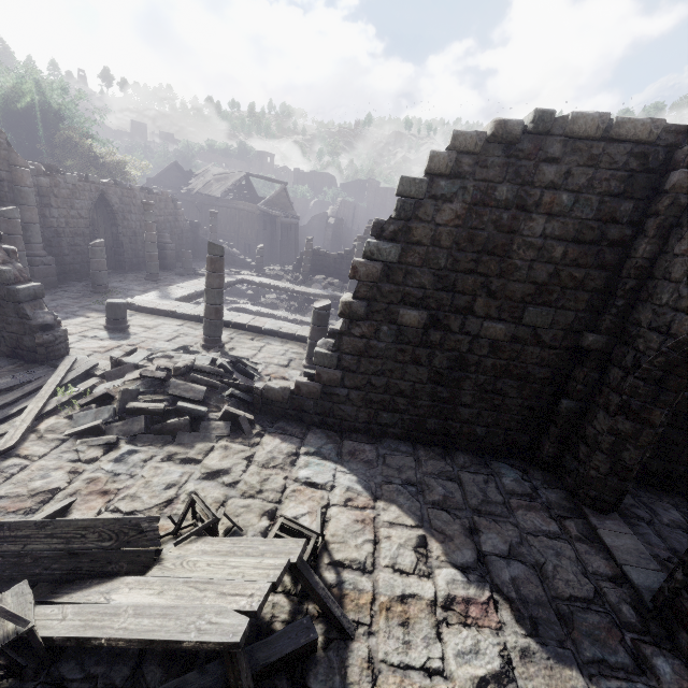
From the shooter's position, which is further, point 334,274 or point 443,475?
point 334,274

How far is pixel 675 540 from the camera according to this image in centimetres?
640

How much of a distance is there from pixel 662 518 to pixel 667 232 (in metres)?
5.55

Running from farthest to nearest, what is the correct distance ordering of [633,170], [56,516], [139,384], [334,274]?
[334,274], [139,384], [633,170], [56,516]

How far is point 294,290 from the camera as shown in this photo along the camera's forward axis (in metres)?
21.5

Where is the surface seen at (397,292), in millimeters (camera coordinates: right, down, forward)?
(1100, -1055, 7109)

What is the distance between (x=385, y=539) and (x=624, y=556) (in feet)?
13.1

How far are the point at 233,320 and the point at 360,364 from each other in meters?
7.41

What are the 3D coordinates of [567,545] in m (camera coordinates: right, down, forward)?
(3.82, 3.45, 5.89)

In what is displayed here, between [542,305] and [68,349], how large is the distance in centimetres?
1151

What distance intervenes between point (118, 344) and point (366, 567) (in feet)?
31.3

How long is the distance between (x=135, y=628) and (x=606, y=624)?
232 inches

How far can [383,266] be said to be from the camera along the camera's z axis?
6.97 m

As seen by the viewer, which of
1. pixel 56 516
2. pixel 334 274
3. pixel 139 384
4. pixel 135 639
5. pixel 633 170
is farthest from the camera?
pixel 334 274

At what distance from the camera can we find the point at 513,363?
7316mm

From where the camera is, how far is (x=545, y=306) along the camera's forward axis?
682 centimetres

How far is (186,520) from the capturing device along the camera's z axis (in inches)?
207

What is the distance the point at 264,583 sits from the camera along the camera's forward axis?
11.9 ft

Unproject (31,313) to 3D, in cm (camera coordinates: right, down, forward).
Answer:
(-758, -74, 835)

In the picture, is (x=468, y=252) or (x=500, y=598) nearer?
(x=500, y=598)

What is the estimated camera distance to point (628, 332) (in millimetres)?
6281

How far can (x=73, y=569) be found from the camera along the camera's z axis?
421 centimetres

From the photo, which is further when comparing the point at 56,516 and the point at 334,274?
the point at 334,274
